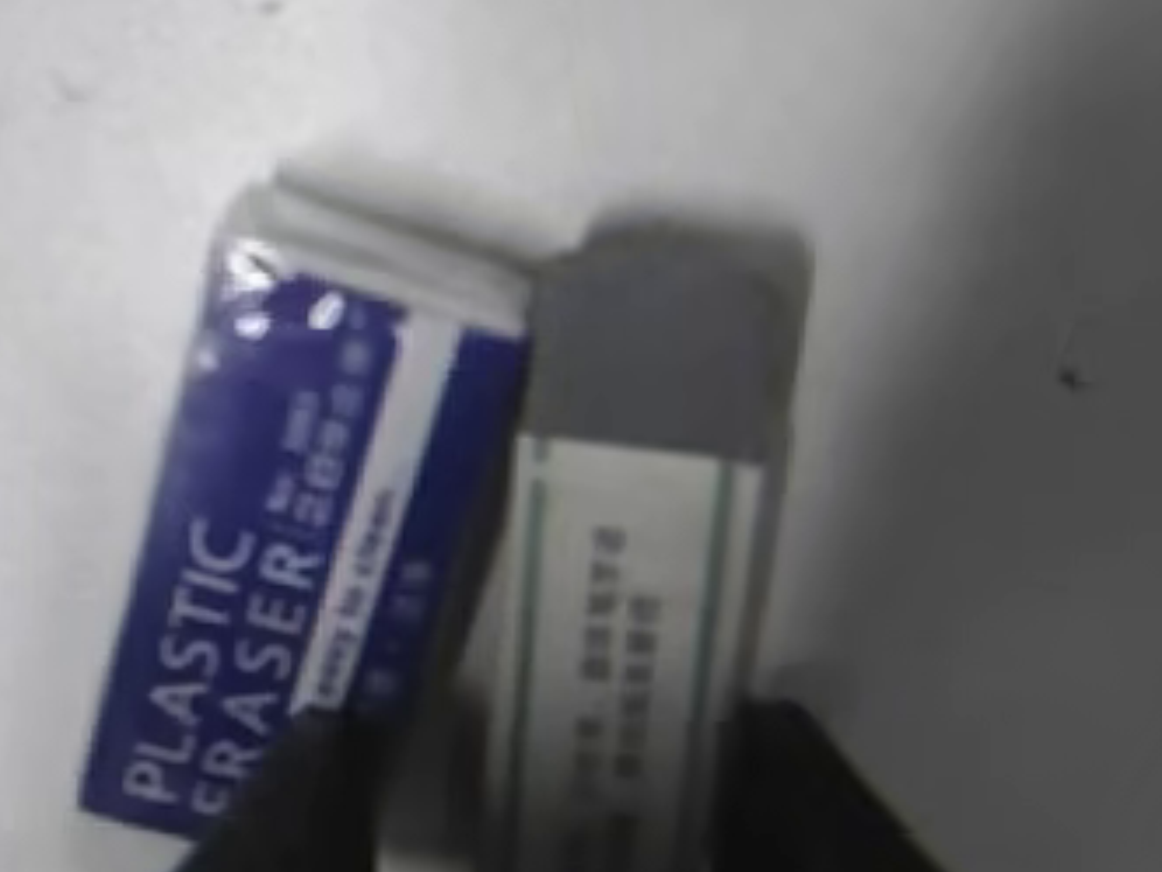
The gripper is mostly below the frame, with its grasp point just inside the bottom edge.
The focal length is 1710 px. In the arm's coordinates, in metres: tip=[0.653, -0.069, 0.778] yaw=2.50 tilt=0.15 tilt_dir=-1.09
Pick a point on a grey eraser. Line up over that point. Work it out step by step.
Grey eraser: at (621, 681)
Spot straight below the gripper: (547, 850)
Offset right in the image ≈ 0.005 m
Offset up in the image ≈ 0.019 m
Image right, in the arm's axes = (cos(yaw), sin(yaw)) = (cos(2.50), sin(2.50)) = (-0.801, 0.598)
Image up, in the arm's axes = (-sin(yaw), cos(yaw)) = (-0.598, -0.801)
Move = offset right × image right + offset up × image up = 0.005 × (-0.801, 0.598) + 0.019 × (-0.598, -0.801) = (-0.015, -0.012) m
Target = tip + move = (0.653, -0.069) + (-0.015, -0.012) = (0.638, -0.081) m
Length of the move = √((-0.015)² + (-0.012)²) = 0.019 m
Lined up to begin with (within 0.02 m)? 0.019 < 0.02, so yes
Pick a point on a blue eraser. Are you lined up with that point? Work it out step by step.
Blue eraser: at (299, 576)
Spot straight below the gripper: (547, 850)
Offset right in the image ≈ -0.015 m
Offset up in the image ≈ 0.024 m
Image right, in the arm's axes = (cos(yaw), sin(yaw)) = (cos(2.50), sin(2.50)) = (-0.801, 0.598)
Image up, in the arm's axes = (-sin(yaw), cos(yaw)) = (-0.598, -0.801)
Move = offset right × image right + offset up × image up = -0.015 × (-0.801, 0.598) + 0.024 × (-0.598, -0.801) = (-0.002, -0.028) m
Target = tip + move = (0.653, -0.069) + (-0.002, -0.028) = (0.651, -0.097) m
Length of the move = √((-0.002)² + (-0.028)²) = 0.028 m
Lined up (within 0.02 m)? 0.028 ≥ 0.02, so no
